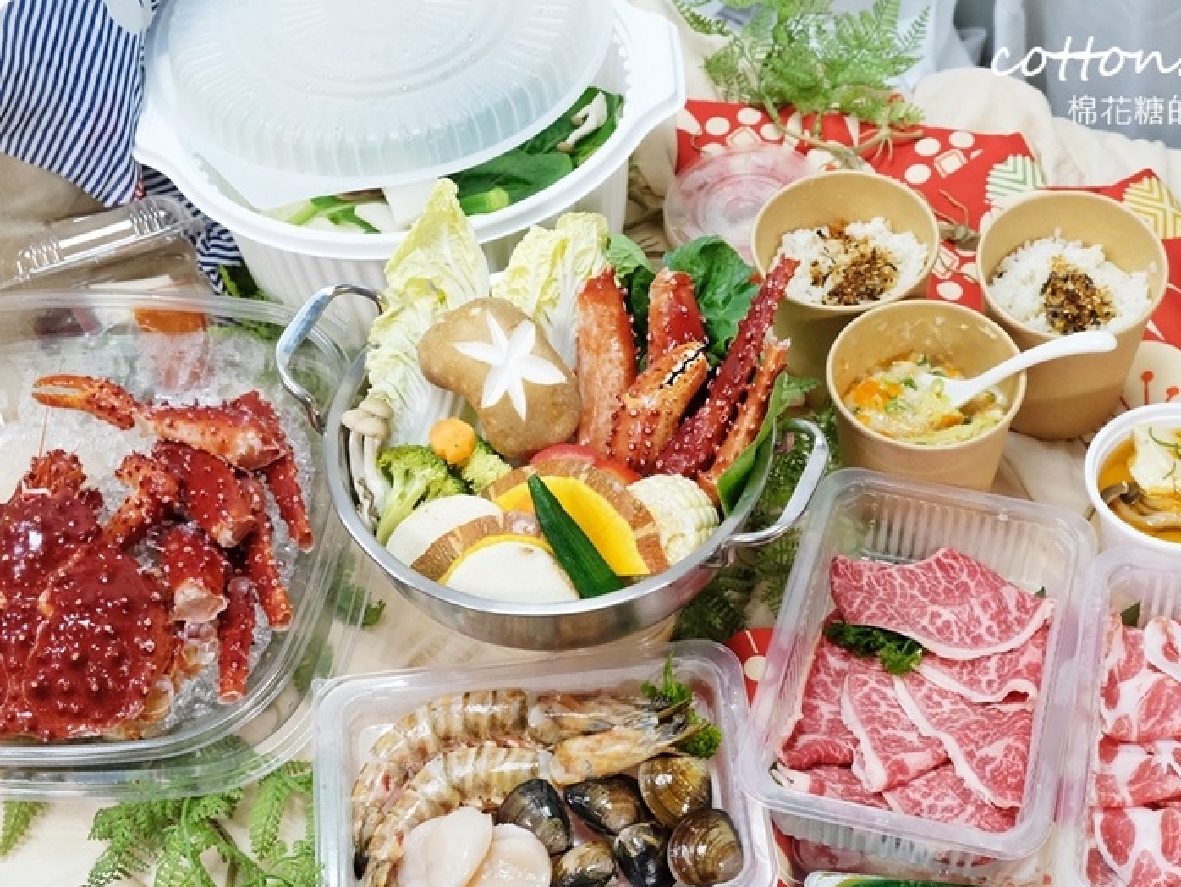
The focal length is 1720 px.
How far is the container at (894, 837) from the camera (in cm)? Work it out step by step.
Opposite edges: (949, 486), (878, 870)
True size across the view ≈ 17.6 cm
Apparent size = √((949 − 878)² + (870 − 486)²) = 391 px
Distance from the camera = focal length × true size ÷ apparent size = 1720 × 17.6 ÷ 391 = 77.4 cm
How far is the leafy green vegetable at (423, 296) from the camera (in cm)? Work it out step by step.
Opposite edges: (453, 184), (389, 444)
True size across the view ≈ 12.6 cm
Apparent size = √((453 − 389)² + (444 − 184)²) = 268 px
Distance from the camera = focal length × true size ÷ apparent size = 1720 × 12.6 ÷ 268 = 80.9 cm
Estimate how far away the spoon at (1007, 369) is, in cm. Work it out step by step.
Opposite edges: (941, 395), (1116, 337)
True size across the view ≈ 9.2 cm
Apparent size = √((1116 − 941)² + (395 − 337)²) = 184 px
Distance from the camera = focal length × true size ÷ apparent size = 1720 × 9.2 ÷ 184 = 86.0 cm
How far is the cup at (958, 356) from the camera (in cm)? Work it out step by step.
Opposite edges: (826, 388), (1026, 388)
True size across the view ≈ 10.2 cm
Apparent size = 1026 − 826 = 200 px
Distance from the camera = focal length × true size ÷ apparent size = 1720 × 10.2 ÷ 200 = 87.7 cm
